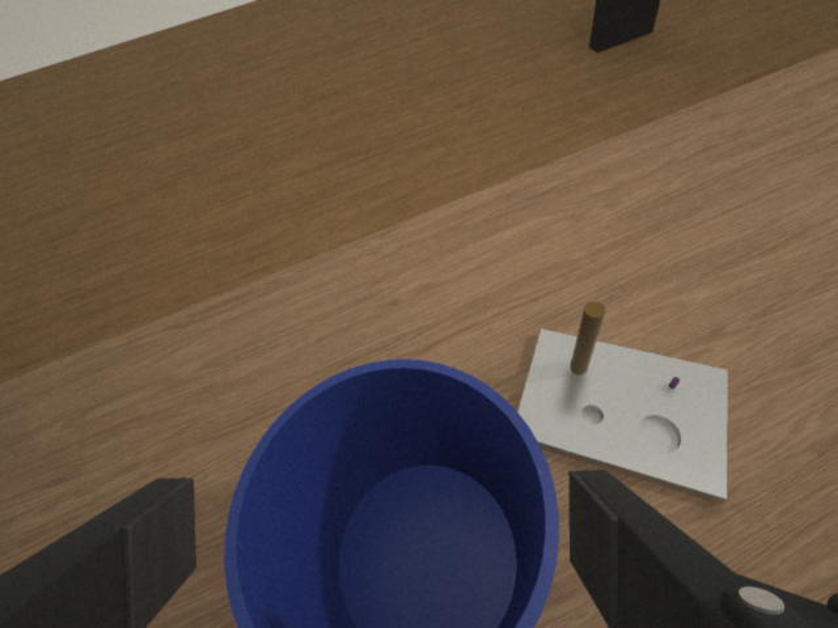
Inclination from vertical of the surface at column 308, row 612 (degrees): 4
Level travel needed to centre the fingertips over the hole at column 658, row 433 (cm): 15.4
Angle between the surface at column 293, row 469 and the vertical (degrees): 2
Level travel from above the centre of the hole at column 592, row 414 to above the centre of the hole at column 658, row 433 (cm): 3.8
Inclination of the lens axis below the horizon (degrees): 52
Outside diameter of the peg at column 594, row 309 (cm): 1.2
